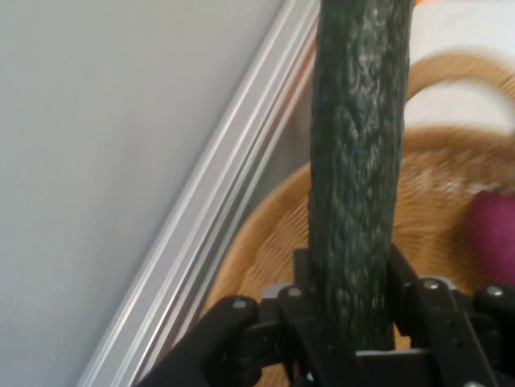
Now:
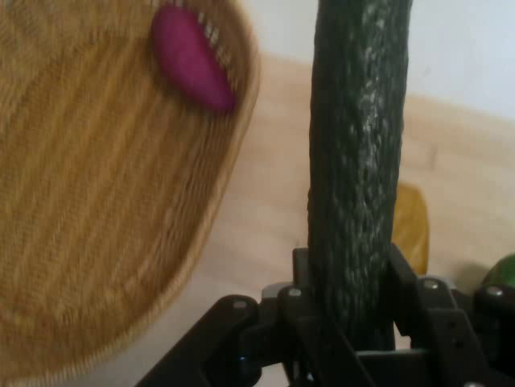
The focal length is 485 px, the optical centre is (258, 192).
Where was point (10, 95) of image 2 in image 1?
hidden
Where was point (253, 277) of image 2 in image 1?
out of view
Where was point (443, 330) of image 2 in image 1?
on the gripper
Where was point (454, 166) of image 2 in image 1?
out of view
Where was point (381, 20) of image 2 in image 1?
moved
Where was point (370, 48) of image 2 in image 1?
moved
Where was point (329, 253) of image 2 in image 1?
moved
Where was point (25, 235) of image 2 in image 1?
out of view
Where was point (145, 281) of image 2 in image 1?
out of view
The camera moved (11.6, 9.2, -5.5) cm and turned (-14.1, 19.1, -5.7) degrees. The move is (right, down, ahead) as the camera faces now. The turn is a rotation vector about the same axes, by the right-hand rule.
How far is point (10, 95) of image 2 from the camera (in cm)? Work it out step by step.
Same point in image 1: hidden, so can't triangulate
Depth by eye ≈ 41.9 cm
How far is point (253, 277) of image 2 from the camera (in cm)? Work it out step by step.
Same point in image 1: out of view, so can't triangulate
Depth by eye ≈ 37.5 cm
